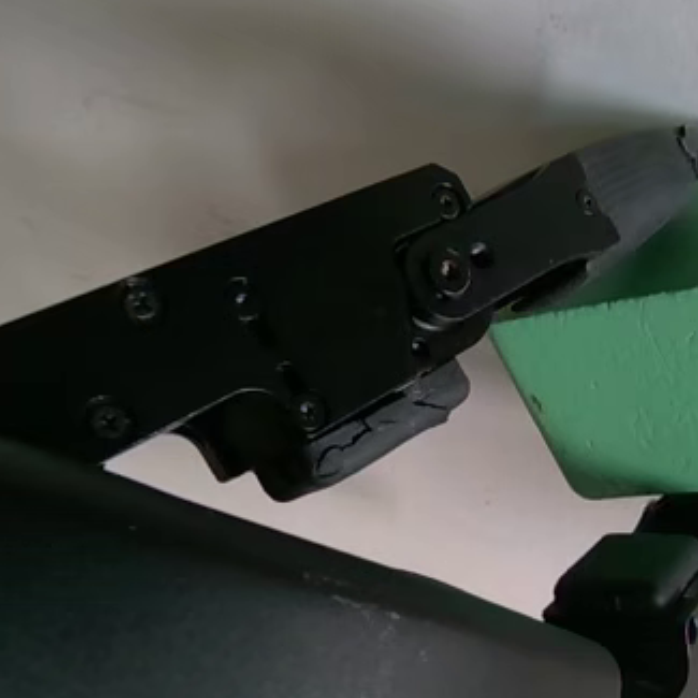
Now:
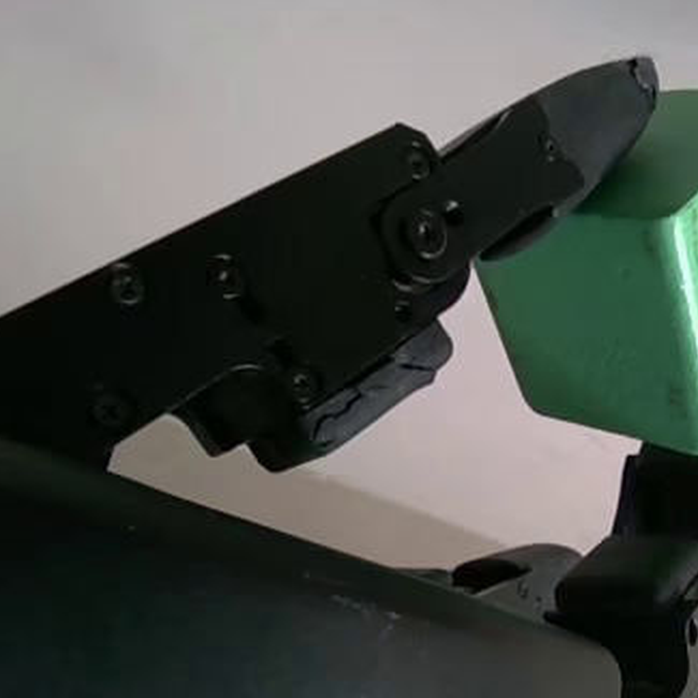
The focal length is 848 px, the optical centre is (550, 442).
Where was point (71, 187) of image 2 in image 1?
hidden
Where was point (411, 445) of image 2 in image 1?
out of view
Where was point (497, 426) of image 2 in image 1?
out of view
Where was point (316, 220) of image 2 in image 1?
on the gripper
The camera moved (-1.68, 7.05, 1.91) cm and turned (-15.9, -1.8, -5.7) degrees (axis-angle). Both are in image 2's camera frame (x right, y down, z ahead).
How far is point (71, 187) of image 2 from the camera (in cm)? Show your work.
In image 1: hidden, so can't triangulate
Depth ≈ 40.8 cm
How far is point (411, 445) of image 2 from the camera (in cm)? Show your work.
In image 1: out of view, so can't triangulate
Depth ≈ 52.9 cm
